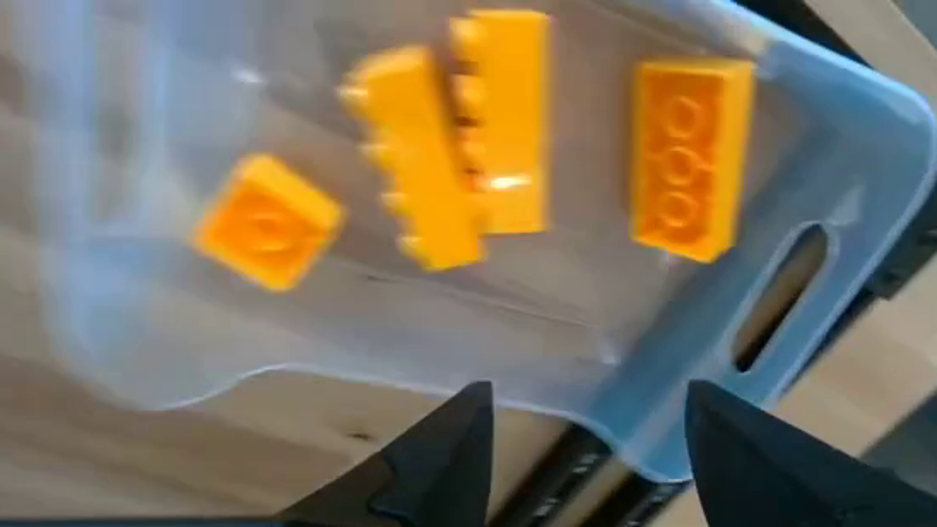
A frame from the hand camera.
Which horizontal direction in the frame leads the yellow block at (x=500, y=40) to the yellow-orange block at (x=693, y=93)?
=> right
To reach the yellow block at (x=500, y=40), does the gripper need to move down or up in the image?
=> up
